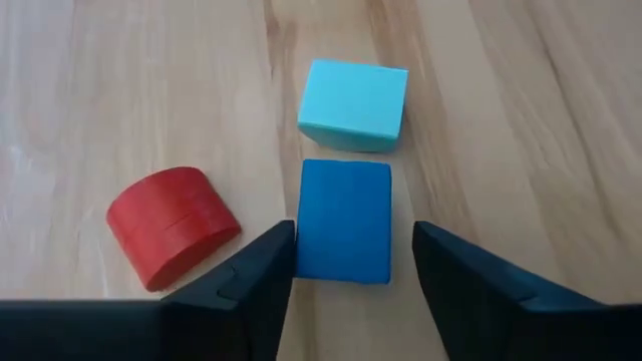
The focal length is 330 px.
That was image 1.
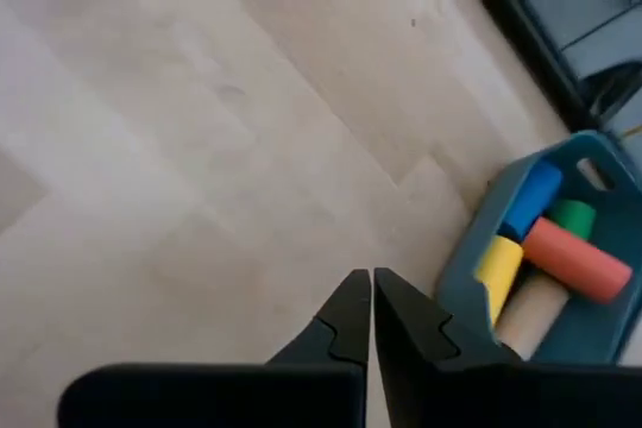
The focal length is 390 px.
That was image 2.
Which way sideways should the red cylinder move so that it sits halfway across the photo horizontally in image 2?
left
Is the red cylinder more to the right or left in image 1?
left
